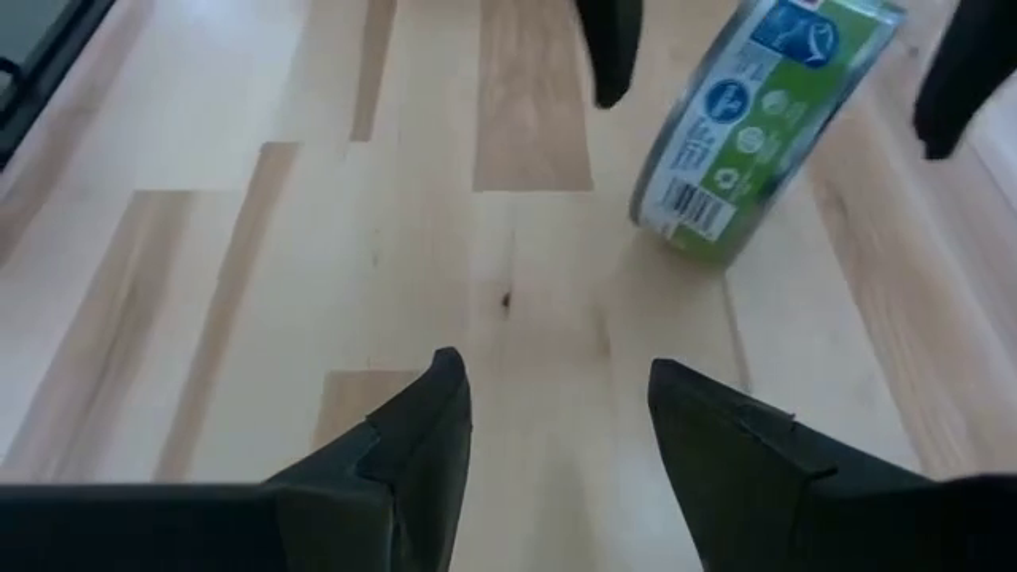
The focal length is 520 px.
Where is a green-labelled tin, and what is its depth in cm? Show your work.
Position in the image: (788, 61)
Edge pixels: (699, 67), (812, 147)
Apparent size = √((812 − 699)² + (147 − 67)²) = 138 px
Physical size ≈ 3.4 cm
Distance from the camera = focal length × physical size ÷ apparent size = 520 × 3.4 ÷ 138 = 12.8 cm
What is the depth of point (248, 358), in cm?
16.2
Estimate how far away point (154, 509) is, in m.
0.034
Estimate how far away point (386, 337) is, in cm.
16.6
